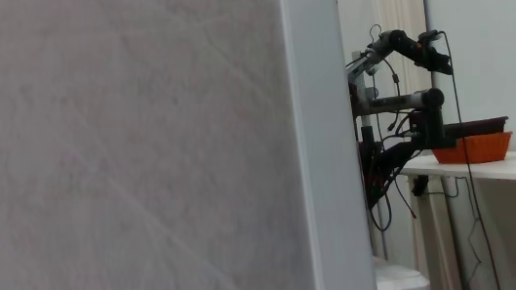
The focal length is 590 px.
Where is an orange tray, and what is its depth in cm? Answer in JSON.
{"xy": [485, 147], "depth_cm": 216.4}
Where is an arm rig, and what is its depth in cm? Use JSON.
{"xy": [382, 164], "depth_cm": 187.3}
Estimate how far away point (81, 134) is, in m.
0.53
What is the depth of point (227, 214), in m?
0.55
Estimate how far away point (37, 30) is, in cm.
52.9
